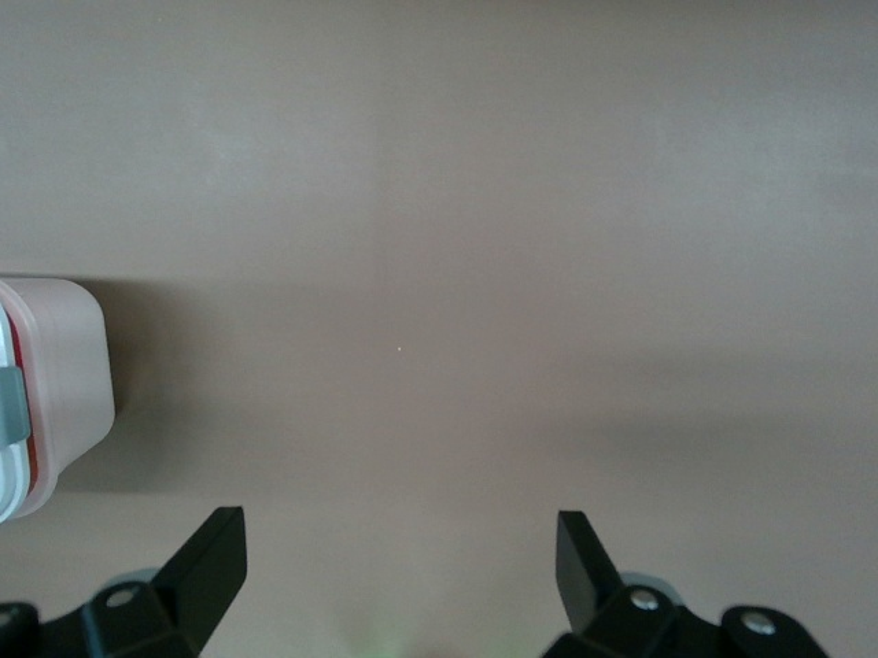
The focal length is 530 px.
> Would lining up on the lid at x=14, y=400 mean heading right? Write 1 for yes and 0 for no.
0
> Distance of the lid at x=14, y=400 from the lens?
44.1 cm.
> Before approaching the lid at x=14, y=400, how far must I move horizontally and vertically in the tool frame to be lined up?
Left: 34.6 cm, down: 3.1 cm.
